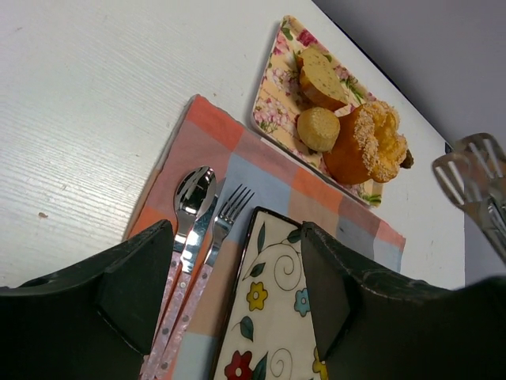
Input: 0.079 m of clearance, enough for the bread seen at (317, 123)? Write 1 for yes and 0 for no.
Output: 1
Input: What's the 3D distance the plate seen at (280, 102) to the bread seen at (317, 123) in metres? Digits only.
Output: 0.062
